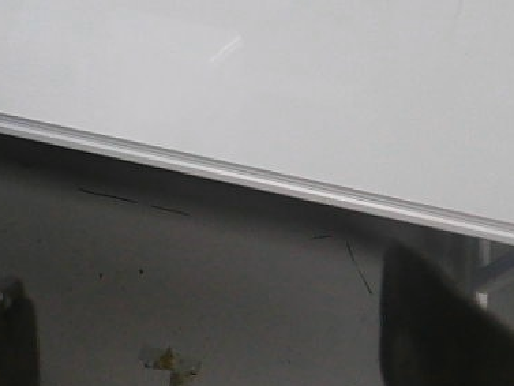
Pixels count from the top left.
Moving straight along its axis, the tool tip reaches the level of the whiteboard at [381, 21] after 30 cm.
